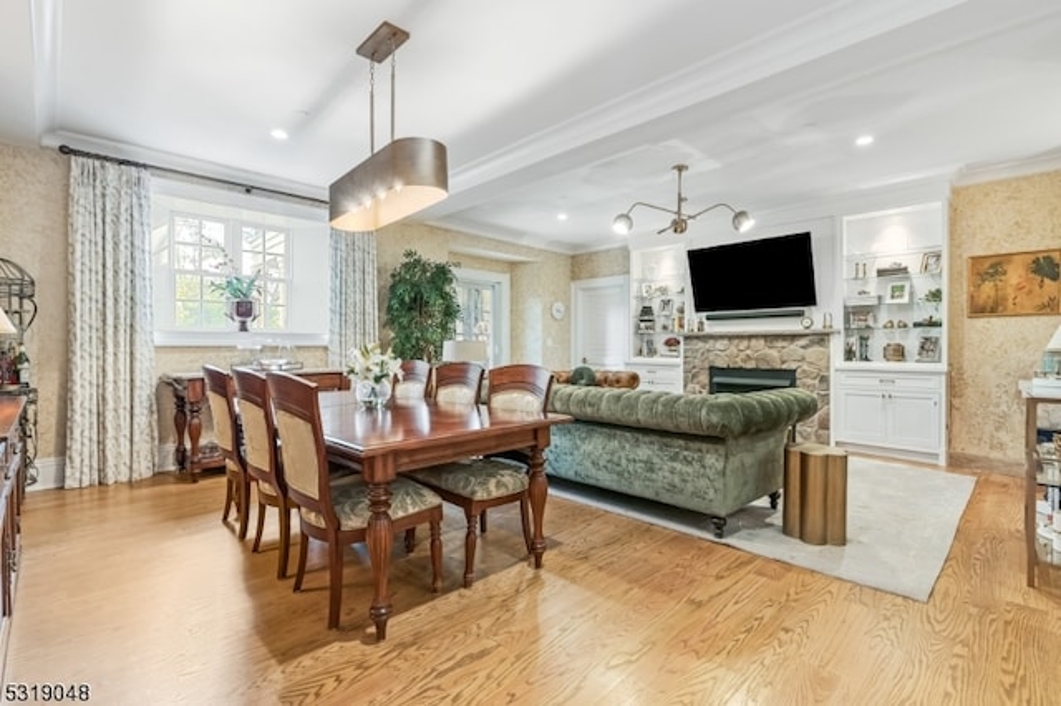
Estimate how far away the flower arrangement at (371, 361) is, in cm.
300.8
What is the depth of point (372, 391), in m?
3.023
